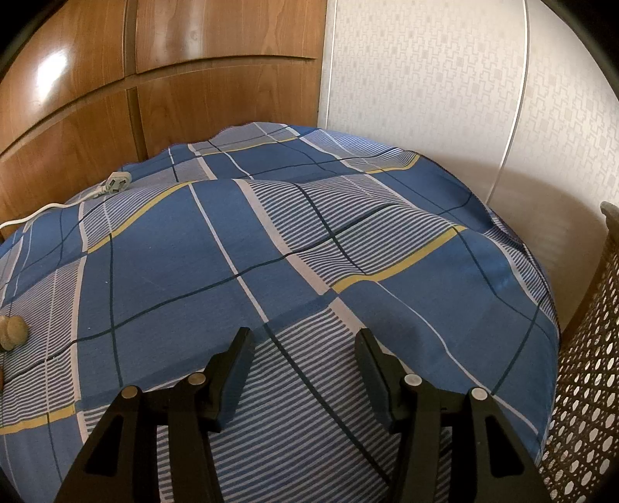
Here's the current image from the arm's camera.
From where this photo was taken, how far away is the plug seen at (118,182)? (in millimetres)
222
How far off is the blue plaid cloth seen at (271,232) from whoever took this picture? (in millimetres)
179
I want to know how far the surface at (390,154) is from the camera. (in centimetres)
33
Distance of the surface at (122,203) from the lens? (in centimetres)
18
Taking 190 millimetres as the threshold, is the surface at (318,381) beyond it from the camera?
no
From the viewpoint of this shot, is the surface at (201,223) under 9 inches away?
yes
